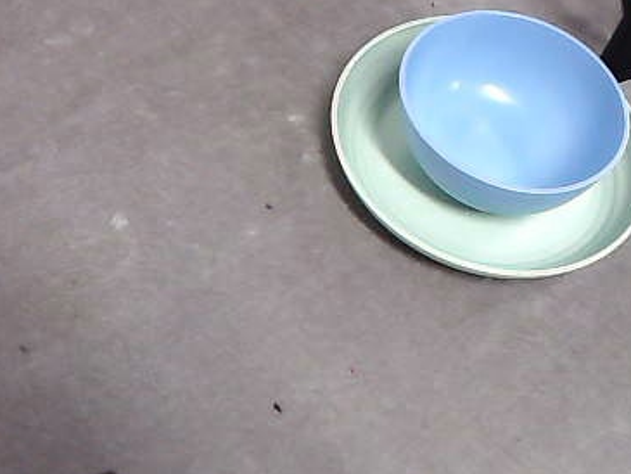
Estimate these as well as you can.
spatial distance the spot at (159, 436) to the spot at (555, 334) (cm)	21.7
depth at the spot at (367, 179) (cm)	46.2
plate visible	yes
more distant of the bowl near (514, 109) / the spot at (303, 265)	bowl near (514, 109)
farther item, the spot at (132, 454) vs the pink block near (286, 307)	pink block not visible
